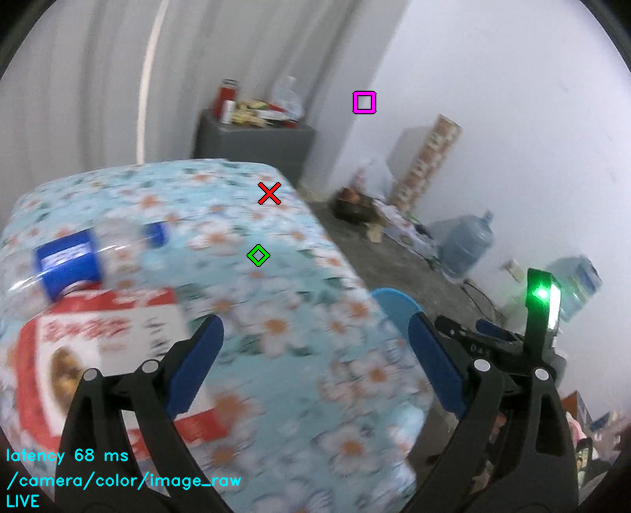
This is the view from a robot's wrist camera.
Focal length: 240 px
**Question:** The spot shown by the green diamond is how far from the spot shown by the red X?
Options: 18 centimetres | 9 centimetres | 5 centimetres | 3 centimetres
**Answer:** 18 centimetres

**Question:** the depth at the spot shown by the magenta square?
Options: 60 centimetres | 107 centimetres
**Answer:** 107 centimetres

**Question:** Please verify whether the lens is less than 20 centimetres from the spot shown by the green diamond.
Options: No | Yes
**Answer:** No

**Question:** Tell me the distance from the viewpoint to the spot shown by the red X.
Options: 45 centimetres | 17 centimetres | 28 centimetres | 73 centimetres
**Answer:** 45 centimetres

